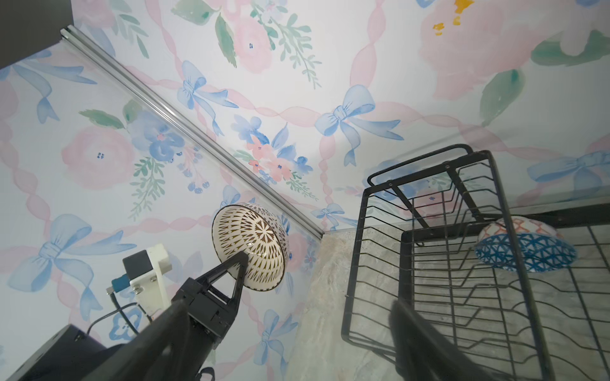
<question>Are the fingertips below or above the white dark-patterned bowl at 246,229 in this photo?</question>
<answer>below</answer>
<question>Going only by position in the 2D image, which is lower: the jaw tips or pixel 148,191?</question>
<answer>the jaw tips</answer>
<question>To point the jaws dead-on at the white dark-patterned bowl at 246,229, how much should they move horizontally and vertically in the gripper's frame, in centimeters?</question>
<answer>left: 6.0 cm; down: 10.3 cm</answer>
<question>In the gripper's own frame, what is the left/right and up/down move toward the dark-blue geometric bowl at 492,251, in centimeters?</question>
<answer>right: 35.0 cm; down: 16.2 cm</answer>
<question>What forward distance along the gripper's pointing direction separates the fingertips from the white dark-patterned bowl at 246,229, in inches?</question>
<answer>about 7.8 in</answer>
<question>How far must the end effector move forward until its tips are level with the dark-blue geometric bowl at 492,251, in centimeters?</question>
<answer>about 21.5 cm</answer>
